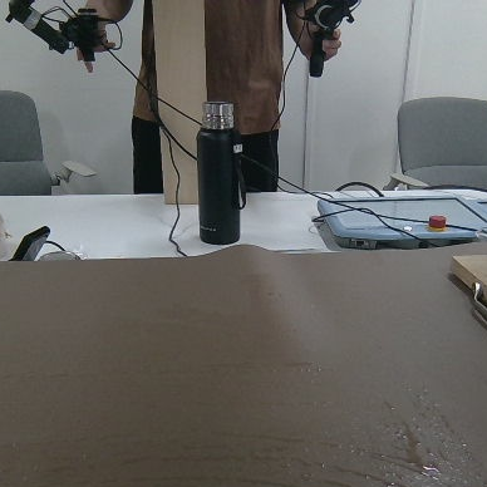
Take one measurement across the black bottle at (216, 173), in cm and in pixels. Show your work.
Actual size ≈ 6.4 cm
Edge pixels: (198, 173), (237, 173)
Apparent size = 237 - 198 = 39 px
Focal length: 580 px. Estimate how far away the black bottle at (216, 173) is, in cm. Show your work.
Distance from the camera = focal length * actual size / apparent size = 580 * 6.4 / 39 = 95.2 cm
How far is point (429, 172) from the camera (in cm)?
220.6
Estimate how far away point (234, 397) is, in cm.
39.5
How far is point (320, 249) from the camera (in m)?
0.989
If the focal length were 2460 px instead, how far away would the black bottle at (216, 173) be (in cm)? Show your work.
Distance from the camera = focal length * actual size / apparent size = 2460 * 6.4 / 39 = 403.7 cm
